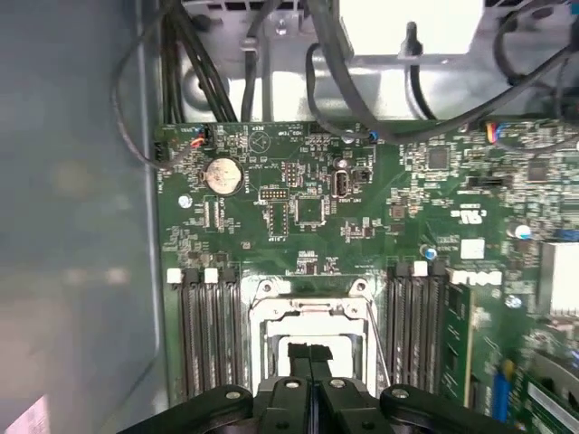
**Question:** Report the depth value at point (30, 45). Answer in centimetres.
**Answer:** 10.7 centimetres

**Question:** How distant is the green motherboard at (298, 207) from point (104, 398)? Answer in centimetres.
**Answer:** 13.4 centimetres

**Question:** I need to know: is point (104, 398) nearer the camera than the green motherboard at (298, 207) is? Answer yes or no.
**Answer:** yes

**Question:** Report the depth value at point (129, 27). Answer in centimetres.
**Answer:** 18.1 centimetres

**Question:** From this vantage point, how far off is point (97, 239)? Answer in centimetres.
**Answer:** 14.8 centimetres

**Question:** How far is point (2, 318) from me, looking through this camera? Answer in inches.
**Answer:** 3.9 inches

